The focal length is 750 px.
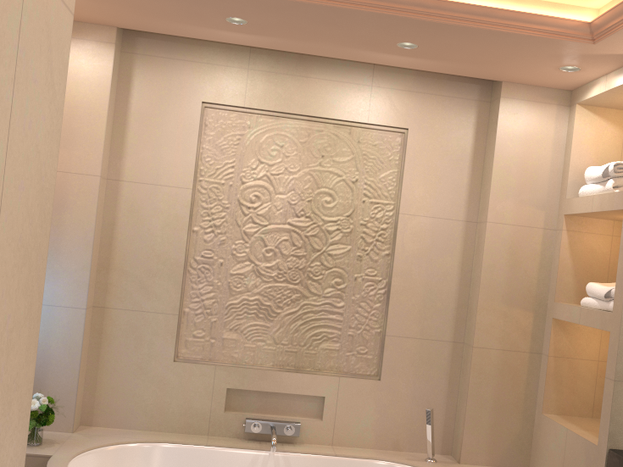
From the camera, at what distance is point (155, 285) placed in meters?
3.80

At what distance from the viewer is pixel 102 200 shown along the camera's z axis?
3.73 meters

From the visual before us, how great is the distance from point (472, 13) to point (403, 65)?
78 centimetres

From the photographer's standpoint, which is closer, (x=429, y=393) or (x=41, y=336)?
(x=41, y=336)

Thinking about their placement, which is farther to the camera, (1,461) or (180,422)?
(180,422)

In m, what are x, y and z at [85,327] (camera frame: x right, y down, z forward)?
(-1.09, 0.45, 3.64)

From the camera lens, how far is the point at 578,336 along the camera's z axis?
3762 millimetres

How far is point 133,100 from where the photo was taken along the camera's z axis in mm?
3806

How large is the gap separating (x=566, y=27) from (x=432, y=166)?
3.61 ft

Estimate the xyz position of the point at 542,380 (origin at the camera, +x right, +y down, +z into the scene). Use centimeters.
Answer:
(118, 75, 377)

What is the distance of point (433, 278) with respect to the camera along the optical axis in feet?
12.9

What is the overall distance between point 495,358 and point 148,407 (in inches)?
70.0

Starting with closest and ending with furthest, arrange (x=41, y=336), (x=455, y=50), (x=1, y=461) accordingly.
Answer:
1. (x=1, y=461)
2. (x=455, y=50)
3. (x=41, y=336)

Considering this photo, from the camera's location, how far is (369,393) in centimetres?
389

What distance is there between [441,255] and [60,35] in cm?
319

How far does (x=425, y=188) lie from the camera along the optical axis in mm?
3930

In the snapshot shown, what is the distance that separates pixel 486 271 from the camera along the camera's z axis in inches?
150

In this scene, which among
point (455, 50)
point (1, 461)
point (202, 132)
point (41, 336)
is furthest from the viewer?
point (202, 132)

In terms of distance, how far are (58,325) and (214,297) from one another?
0.76m

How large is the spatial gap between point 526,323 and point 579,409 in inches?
19.9

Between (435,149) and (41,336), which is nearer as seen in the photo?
(41,336)

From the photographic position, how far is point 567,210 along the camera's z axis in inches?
147

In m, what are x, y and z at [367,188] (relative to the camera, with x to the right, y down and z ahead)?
(0.29, -0.23, 3.93)
